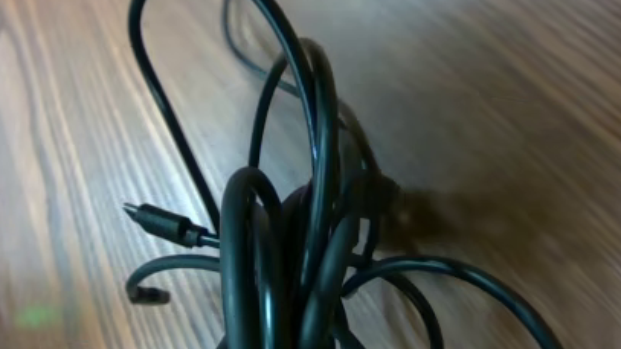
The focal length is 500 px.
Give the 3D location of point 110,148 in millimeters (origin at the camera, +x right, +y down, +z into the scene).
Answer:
(-120, -16, 289)

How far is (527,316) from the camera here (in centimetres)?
15.1

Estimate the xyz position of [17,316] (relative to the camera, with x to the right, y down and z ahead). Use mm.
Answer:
(-195, 94, 315)

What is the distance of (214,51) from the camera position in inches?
9.97

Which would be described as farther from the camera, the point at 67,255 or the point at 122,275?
the point at 67,255

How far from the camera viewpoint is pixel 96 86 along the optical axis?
308mm

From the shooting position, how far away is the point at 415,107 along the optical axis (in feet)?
0.615

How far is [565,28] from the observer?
164 mm

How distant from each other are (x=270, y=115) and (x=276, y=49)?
32mm

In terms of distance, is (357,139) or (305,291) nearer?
(305,291)

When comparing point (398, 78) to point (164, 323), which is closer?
point (398, 78)

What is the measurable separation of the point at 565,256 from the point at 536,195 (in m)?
0.020

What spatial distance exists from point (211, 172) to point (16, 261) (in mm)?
188

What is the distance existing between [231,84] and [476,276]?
5.72 inches

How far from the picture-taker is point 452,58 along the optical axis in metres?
0.183

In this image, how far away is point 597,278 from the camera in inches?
5.83

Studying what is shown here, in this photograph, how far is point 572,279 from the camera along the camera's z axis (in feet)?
0.496
